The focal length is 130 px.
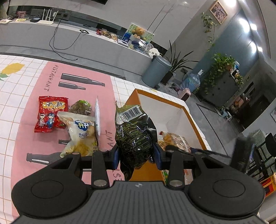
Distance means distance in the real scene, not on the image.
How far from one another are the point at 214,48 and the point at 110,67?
6.489 ft

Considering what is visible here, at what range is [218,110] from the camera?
10.410 feet

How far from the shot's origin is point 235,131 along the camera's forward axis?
303.5cm

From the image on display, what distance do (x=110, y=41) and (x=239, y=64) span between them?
3132mm

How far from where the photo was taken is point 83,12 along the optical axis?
105.3 cm

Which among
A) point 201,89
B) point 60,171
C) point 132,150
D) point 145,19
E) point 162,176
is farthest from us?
point 201,89

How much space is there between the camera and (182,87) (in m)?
2.31

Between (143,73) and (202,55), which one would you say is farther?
(202,55)

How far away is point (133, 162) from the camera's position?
12.4cm

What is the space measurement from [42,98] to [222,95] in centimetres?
331.5

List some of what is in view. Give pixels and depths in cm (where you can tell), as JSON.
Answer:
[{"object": "pale chip bag", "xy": [81, 132], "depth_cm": 23.5}, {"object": "dark green snack bag", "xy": [134, 135], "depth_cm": 12.8}, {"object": "orange box", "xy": [191, 120], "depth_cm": 40.7}, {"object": "clear pack", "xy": [97, 120]}, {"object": "green-topped pack", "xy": [81, 107], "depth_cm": 29.3}, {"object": "red snack bag", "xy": [50, 113], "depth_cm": 25.0}]

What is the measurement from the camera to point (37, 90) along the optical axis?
287mm

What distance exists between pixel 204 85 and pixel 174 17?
1.60 meters

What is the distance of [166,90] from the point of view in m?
1.89

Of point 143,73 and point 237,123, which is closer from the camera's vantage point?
point 143,73

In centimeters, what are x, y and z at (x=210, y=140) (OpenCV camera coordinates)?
(101.9, 36.9, 162.6)

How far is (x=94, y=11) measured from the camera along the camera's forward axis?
1085 millimetres

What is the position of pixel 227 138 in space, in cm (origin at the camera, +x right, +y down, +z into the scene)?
(182.6, 49.0, 218.6)
